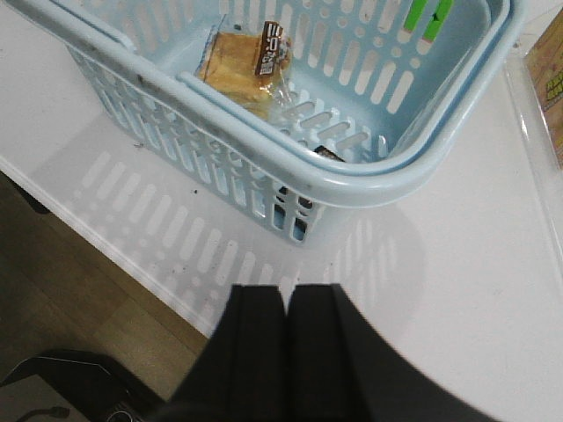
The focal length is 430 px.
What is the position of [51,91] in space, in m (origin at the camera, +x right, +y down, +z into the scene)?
(-0.231, -0.111, 0.444)

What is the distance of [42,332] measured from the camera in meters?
1.094

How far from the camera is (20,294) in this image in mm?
1132

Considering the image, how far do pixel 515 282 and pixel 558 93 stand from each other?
207 millimetres

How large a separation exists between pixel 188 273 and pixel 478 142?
1.073 feet

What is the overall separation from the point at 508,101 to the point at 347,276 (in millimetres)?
287

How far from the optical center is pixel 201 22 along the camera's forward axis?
0.478m

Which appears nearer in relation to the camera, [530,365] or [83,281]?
[530,365]

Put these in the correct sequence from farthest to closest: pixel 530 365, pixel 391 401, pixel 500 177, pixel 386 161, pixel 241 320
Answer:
pixel 500 177, pixel 530 365, pixel 386 161, pixel 241 320, pixel 391 401

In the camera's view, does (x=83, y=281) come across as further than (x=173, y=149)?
Yes

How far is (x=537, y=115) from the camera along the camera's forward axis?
48.0 cm

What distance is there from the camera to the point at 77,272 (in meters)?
1.168

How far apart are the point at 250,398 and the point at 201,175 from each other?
32.1cm

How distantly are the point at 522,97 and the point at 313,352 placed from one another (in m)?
0.509

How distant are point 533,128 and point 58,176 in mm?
488

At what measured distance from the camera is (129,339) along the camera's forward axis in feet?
3.618

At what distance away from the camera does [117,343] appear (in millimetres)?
1097

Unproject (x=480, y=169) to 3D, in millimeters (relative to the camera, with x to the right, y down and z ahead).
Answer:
(207, -32, 448)

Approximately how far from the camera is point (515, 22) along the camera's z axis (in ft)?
0.899

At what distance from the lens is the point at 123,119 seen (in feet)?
1.306

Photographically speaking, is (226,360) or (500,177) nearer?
(226,360)

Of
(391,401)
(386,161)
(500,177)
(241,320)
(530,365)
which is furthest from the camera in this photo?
(500,177)

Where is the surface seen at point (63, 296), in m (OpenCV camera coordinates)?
(-0.560, 0.250, 1.138)
